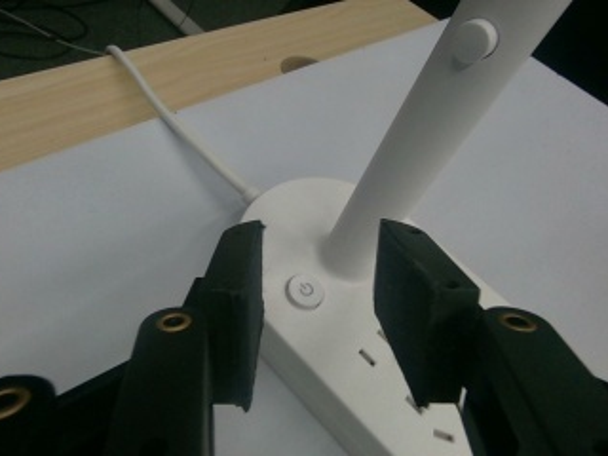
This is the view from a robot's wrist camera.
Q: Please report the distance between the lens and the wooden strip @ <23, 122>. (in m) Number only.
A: 0.252
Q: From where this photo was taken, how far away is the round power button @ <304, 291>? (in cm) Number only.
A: 17.3
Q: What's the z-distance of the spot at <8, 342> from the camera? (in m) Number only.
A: 0.159
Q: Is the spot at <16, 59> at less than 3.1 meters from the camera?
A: Yep.
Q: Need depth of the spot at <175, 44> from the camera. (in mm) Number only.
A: 345
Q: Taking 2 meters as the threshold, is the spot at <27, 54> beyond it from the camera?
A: Nope.
